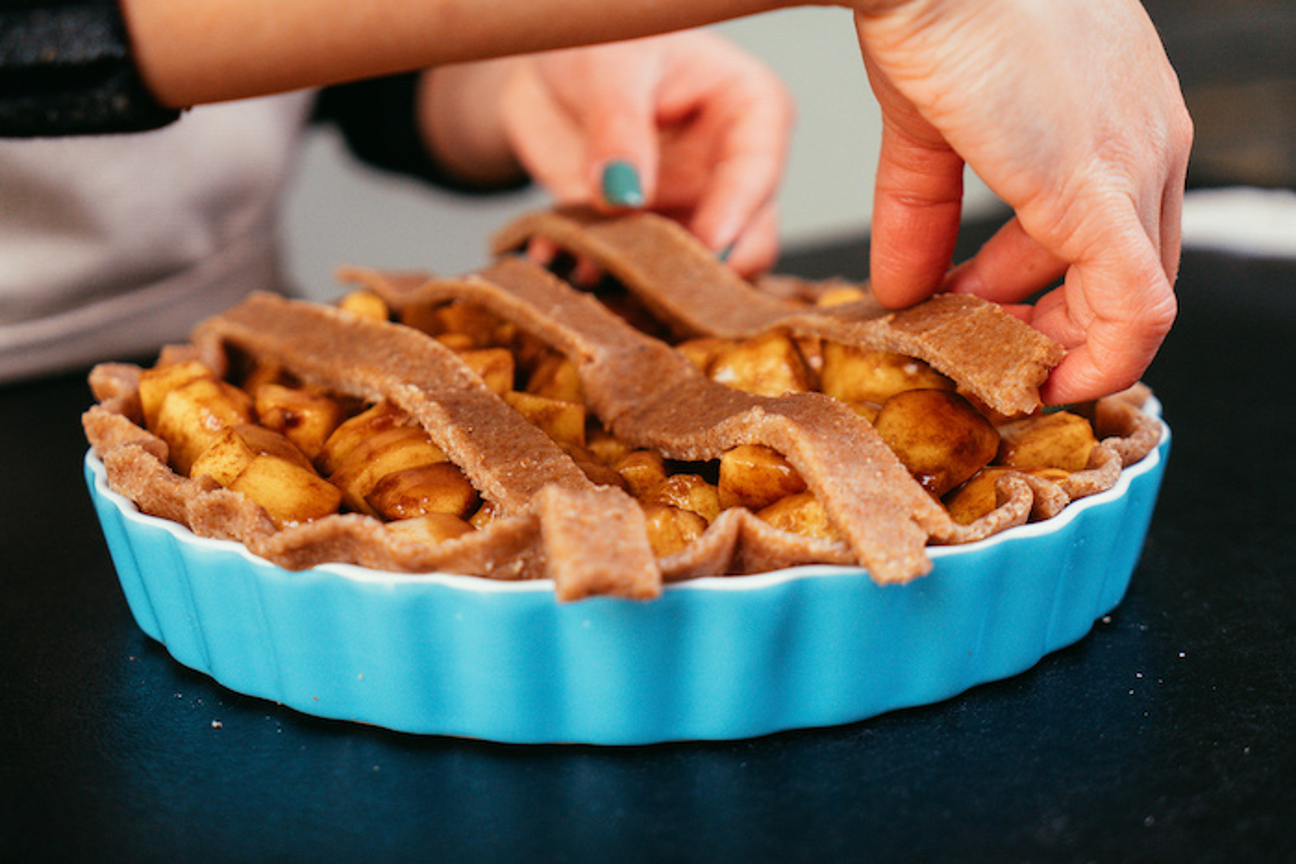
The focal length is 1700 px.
- Could you tell me whether the diced apple piece @ (x=937, y=437) would fit into a gap 0.4 in wide?
[a] No
[b] Yes
- [a]
- Let me check the distance from the blue ceramic pie dish @ (x=626, y=642) to the apple pie @ (x=602, y=424).
[a] 11 in
[b] 7 in
[c] 4 in
- [c]
- Find the distance between the apple pie and the camera.
[a] 19 in
[b] 11 in
[c] 31 in
- [a]
- Can u tell how long the apple pie is
[a] 7 in
[b] 11 in
- [b]
